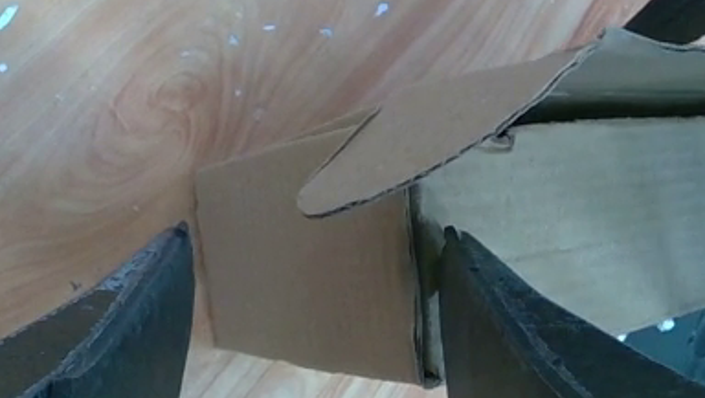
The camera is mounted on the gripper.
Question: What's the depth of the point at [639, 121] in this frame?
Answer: 7.4 inches

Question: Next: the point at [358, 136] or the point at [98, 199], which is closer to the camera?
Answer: the point at [358, 136]

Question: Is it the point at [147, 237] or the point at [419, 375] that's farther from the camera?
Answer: the point at [147, 237]

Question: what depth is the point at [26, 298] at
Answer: 7.7 inches

